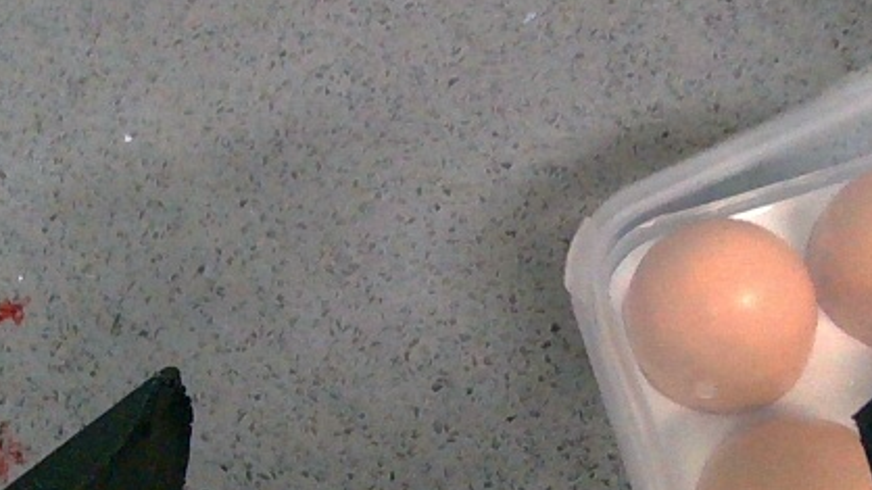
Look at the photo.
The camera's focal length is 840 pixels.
Quick one: lateral offset from the jaws to the box at pixel x=618, y=338?
a. left 30 millimeters
b. right 30 millimeters
b
Would a 200 millimeters advance of the TCP along its approach vector fall short of the box at pixel x=618, y=338?
a. Yes
b. No
b
